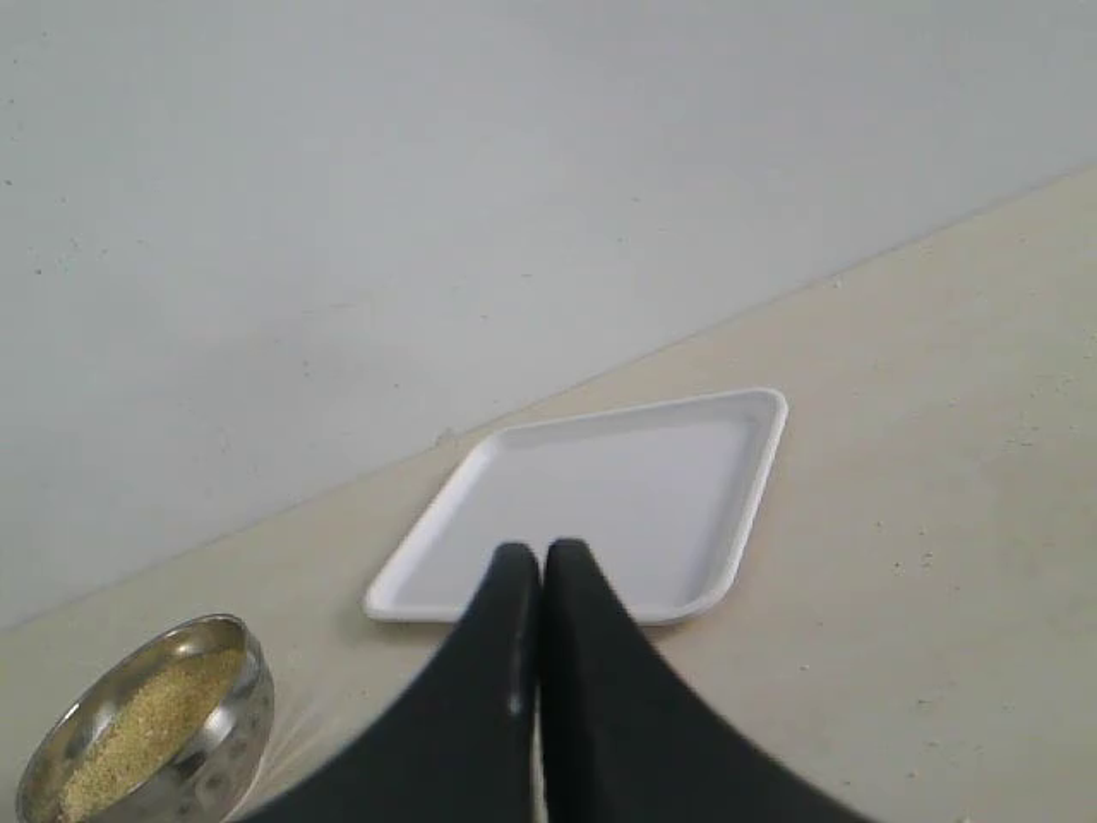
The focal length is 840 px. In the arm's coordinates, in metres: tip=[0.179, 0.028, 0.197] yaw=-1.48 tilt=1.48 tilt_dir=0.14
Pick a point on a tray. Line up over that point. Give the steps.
Tray: at (600, 498)
Going straight down, the gripper lands: below the image
Error right in the image ~ -0.071 m
Error up in the image ~ 0.358 m
Image right, in the arm's axes = (cos(yaw), sin(yaw)) = (cos(-1.48), sin(-1.48)) = (0.091, -0.996)
Image up, in the arm's axes = (-sin(yaw), cos(yaw)) = (0.996, 0.091)
Move = error right * image right + error up * image up = -0.071 * (0.091, -0.996) + 0.358 * (0.996, 0.091) = (0.350, 0.103) m
Goal = tip + move = (0.179, 0.028) + (0.350, 0.103) = (0.529, 0.131) m
Length of the move = sqrt(0.350**2 + 0.103**2) = 0.365 m
Already lined up (within 0.02 m)? 0.365 >= 0.02, so no
